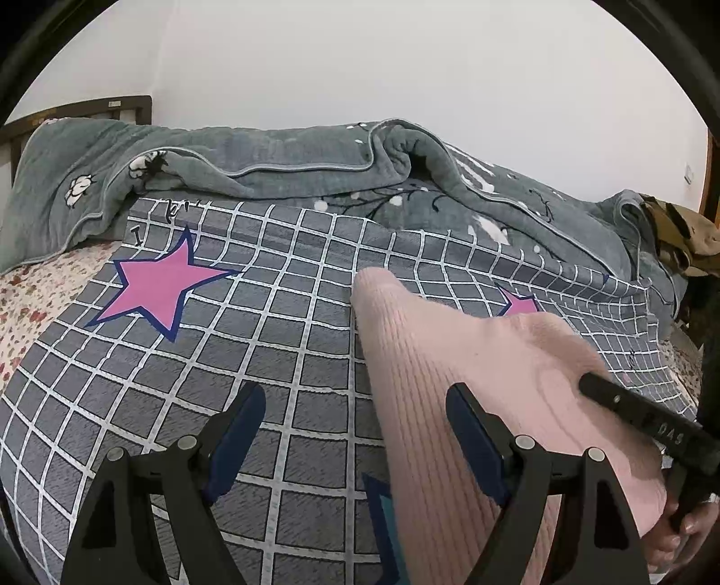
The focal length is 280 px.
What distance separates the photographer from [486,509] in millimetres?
76

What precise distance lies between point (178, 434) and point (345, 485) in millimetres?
109

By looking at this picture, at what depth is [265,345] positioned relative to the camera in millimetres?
221

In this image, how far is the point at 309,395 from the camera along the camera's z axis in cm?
19.0

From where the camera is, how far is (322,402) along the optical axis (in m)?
0.187

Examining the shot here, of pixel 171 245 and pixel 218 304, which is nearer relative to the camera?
pixel 218 304

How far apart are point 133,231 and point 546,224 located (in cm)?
66.9

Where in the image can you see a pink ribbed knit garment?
(486, 387)

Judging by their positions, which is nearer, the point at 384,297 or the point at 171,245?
the point at 384,297

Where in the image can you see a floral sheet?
(32, 293)

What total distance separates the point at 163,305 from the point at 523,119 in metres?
0.949

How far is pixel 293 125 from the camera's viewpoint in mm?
649

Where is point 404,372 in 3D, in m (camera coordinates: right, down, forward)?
(0.027, 0.033, 0.151)

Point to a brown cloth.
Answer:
(680,234)

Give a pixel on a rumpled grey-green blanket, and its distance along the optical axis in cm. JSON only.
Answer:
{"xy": [279, 167], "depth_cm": 35.3}

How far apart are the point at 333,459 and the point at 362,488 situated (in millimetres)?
26

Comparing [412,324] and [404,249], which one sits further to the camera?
[404,249]

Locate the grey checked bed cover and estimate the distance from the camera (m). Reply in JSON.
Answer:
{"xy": [225, 360], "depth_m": 0.198}

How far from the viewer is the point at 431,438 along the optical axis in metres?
0.111

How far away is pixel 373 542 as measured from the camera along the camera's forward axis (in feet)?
0.359

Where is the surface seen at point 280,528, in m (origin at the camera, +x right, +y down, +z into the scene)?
(-0.040, 0.113, 0.109)

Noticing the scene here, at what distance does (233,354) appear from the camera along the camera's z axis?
8.07 inches
